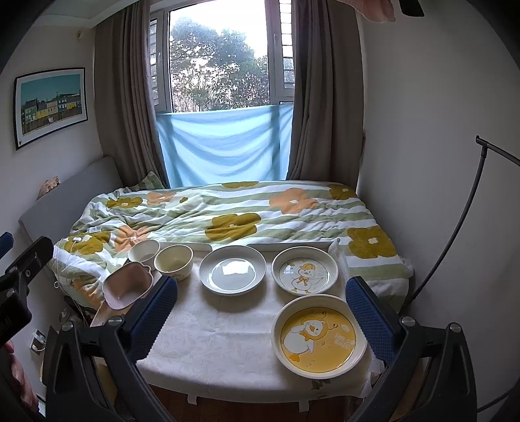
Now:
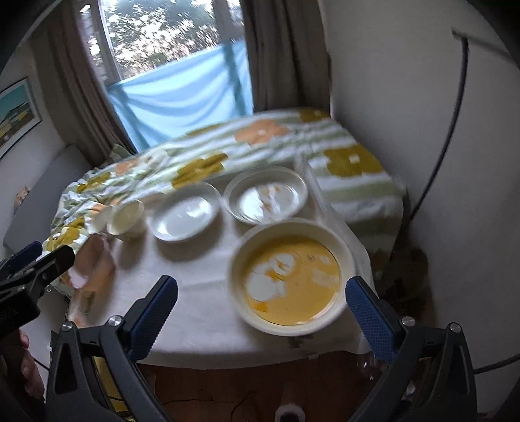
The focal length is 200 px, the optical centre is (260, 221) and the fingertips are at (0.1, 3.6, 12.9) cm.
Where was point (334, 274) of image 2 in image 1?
[351, 339]
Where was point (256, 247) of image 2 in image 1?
[294, 313]
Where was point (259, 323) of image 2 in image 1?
[293, 368]
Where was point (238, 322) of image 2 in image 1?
[273, 367]
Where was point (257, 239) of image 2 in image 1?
[296, 306]
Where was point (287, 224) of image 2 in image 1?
[320, 298]
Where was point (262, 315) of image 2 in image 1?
[294, 363]
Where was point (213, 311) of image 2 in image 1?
[251, 356]
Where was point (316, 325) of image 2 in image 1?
[335, 373]
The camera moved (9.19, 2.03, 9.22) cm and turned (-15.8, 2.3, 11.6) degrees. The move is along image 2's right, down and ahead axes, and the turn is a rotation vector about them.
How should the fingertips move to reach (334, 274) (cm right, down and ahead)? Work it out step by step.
In image 1: (351, 339)
Lens distortion: too large to triangulate
Depth ≈ 29.5 cm
Right of the camera ≈ 11.9 cm
Down from the camera ≈ 8.5 cm
Offset = (right, down, depth) - fingertips = (11.9, 8.5, 29.5) - (0.1, 3.6, 12.9) = (11.8, 4.9, 16.6) cm
Between the fingers? no
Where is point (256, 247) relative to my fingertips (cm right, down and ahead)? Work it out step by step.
In image 1: (294, 313)
Lens distortion: too large to triangulate
Depth ≈ 34.4 cm
Right of the camera = (x - centre x) × depth / focal length = (256 - 260) × 34.4 / 200 = -0.7 cm
Down from the camera = (y - centre y) × depth / focal length = (247 - 221) × 34.4 / 200 = 4.5 cm
Offset = (right, down, depth) - fingertips = (-0.7, 4.5, 34.4) - (0.1, 3.6, 12.9) = (-0.8, 0.9, 21.5) cm
Between the fingers? no
